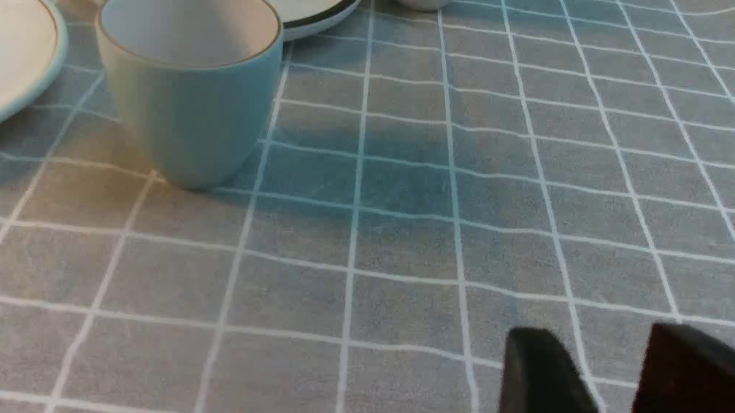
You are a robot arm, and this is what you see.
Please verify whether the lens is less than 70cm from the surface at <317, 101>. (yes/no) yes
